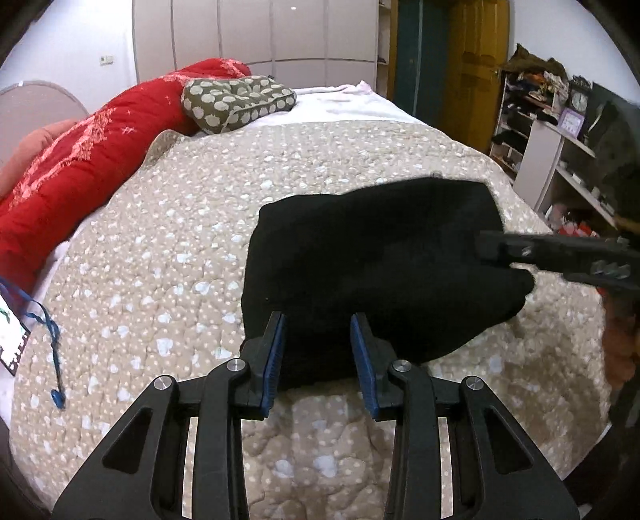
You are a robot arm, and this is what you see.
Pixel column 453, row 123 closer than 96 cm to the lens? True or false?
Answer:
false
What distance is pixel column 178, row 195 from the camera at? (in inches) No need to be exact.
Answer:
13 in
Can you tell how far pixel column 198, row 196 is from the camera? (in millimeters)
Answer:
322 mm
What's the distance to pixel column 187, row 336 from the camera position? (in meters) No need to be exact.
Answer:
0.17 m
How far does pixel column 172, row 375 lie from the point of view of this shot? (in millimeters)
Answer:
144 mm
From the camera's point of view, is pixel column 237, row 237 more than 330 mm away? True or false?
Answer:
false
